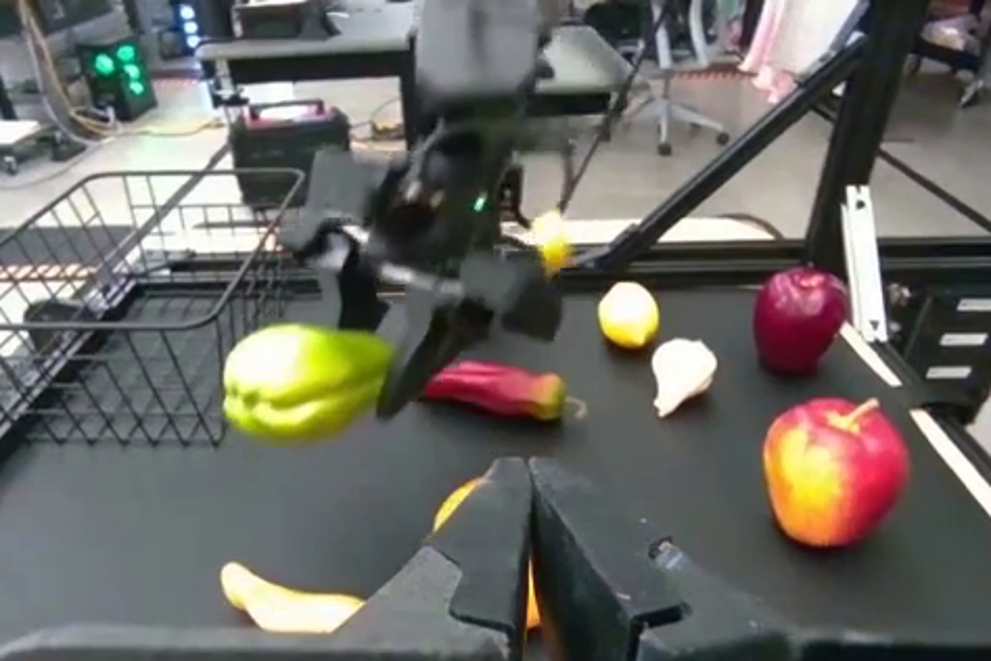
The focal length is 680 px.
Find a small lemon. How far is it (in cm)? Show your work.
Location: (630, 310)
Opposite edges: (629, 283), (629, 348)
Size in the image = 348 - 283 = 65 px
Real size ≈ 6.0 cm
Distance from the camera = focal length · real size / size in the image = 680 · 6.0 / 65 = 62.8 cm
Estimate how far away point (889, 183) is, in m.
3.217
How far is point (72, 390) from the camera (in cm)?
58.0
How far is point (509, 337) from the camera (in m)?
0.635
